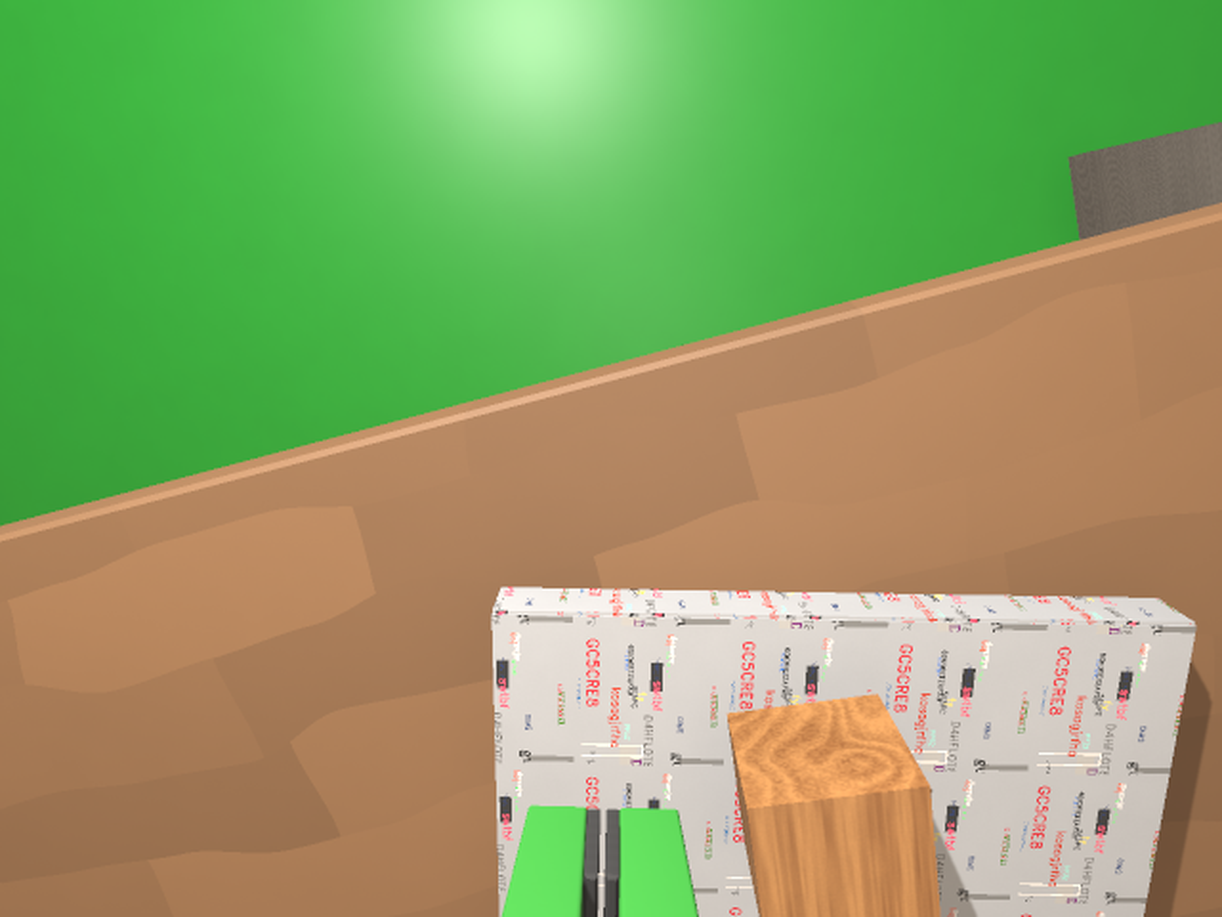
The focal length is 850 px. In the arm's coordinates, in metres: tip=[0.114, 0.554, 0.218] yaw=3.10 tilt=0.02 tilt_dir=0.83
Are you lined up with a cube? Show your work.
Cube: at (833, 812)
Going straight down, the gripper lands at: (616, 545)
Gap right in the picture ≈ 0.062 m
Gap up in the picture ≈ -0.050 m
Picture right, in the arm's axes = (cos(yaw), sin(yaw)) = (cos(3.10), sin(3.10)) = (-0.999, 0.042)
Picture up, in the arm's axes = (-sin(yaw), cos(yaw)) = (-0.042, -0.999)
Move = gap right · picture right + gap up · picture up = 0.062 · (-0.999, 0.042) + (-0.050) · (-0.042, -0.999) = (-0.060, 0.053) m
New position = tip + move = (0.114, 0.554) + (-0.060, 0.053) = (0.054, 0.607) m
Distance to move = √((-0.060)² + 0.053²) = 0.080 m
Lined up (within 0.02 m)? 0.080 ≥ 0.02, so no
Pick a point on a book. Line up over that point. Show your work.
Book: at (957, 675)
Going straight down, the gripper lands at: (616, 545)
Gap right in the picture ≈ 0.113 m
Gap up in the picture ≈ -0.034 m
Picture right, in the arm's axes = (cos(yaw), sin(yaw)) = (cos(3.10), sin(3.10)) = (-0.999, 0.042)
Picture up, in the arm's axes = (-sin(yaw), cos(yaw)) = (-0.042, -0.999)
Move = gap right · picture right + gap up · picture up = 0.113 · (-0.999, 0.042) + (-0.034) · (-0.042, -0.999) = (-0.111, 0.039) m
New position = tip + move = (0.114, 0.554) + (-0.111, 0.039) = (0.003, 0.593) m
Distance to move = √((-0.111)² + 0.039²) = 0.118 m
Lined up before moving (within 0.02 m)? 0.118 ≥ 0.02, so no
